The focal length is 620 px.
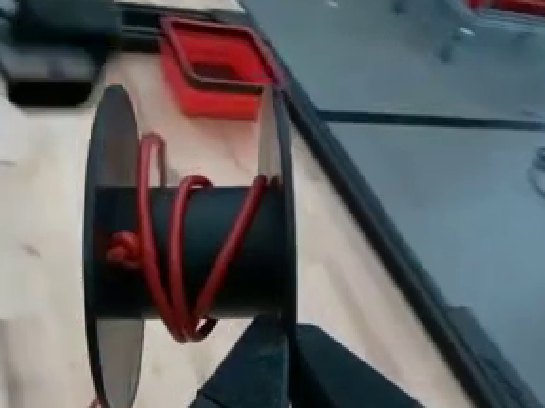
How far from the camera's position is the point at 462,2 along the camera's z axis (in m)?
3.10

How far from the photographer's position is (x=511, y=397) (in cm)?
51.9

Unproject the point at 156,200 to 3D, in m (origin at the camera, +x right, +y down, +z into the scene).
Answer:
(-0.024, -0.001, 0.127)

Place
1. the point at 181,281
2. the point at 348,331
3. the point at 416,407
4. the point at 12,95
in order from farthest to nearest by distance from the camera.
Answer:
1. the point at 348,331
2. the point at 12,95
3. the point at 181,281
4. the point at 416,407

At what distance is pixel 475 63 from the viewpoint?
319.4 centimetres

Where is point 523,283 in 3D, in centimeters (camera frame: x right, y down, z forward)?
(81.4, 26.3, 204.9)

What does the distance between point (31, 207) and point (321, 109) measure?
191.4 centimetres

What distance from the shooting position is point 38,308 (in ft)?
1.38

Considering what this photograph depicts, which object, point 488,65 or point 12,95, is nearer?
point 12,95

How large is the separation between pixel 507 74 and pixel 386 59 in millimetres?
816

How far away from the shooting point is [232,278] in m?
0.12

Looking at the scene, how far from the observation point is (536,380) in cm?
175.5

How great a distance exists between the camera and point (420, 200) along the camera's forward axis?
2154mm

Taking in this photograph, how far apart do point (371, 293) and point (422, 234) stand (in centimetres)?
150.8

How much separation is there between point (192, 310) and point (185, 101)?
0.53m

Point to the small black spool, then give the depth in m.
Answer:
(188, 247), 0.121 m

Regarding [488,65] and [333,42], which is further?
[488,65]

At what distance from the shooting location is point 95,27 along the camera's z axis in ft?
0.68
